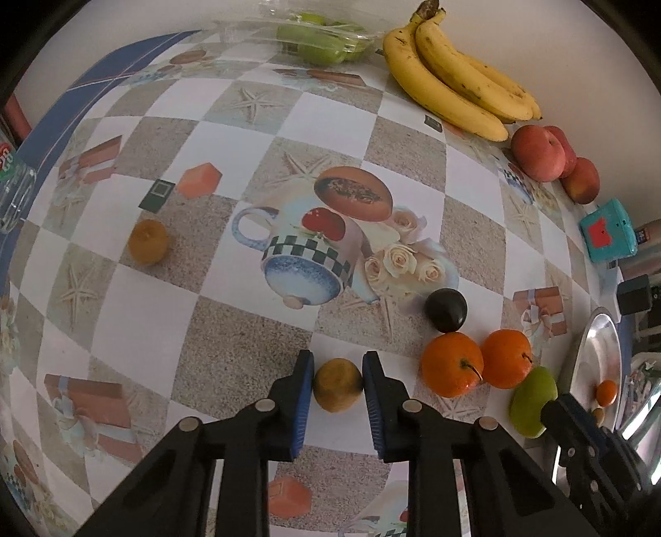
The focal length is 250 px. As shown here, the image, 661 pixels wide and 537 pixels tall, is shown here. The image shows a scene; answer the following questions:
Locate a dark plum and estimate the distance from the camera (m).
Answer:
[446, 310], 0.134 m

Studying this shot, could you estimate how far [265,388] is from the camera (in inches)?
4.83

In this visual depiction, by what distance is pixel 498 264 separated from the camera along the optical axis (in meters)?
0.171

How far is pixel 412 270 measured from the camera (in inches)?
6.08

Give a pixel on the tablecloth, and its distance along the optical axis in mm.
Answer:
[231,351], 123 mm

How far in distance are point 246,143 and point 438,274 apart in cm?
16.2

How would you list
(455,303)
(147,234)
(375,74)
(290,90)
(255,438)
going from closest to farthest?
(255,438), (147,234), (455,303), (290,90), (375,74)

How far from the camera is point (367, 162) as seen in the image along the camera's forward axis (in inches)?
6.49

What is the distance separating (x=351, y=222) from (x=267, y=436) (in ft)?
0.414

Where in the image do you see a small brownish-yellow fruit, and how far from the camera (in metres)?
(338,385), 0.111 metres

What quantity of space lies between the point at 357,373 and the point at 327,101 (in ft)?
0.689

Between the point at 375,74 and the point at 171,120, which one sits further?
the point at 375,74

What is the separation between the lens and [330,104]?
0.566ft

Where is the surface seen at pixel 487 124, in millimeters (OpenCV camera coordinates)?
(158, -173, 185)

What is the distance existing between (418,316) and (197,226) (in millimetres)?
145

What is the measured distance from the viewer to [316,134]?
162 millimetres

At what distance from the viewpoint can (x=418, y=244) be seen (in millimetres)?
159

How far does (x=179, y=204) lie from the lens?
13.4 centimetres

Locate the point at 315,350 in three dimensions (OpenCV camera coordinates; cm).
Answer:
(-1.0, 3.2, 13.3)

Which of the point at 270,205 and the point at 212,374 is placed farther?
the point at 270,205
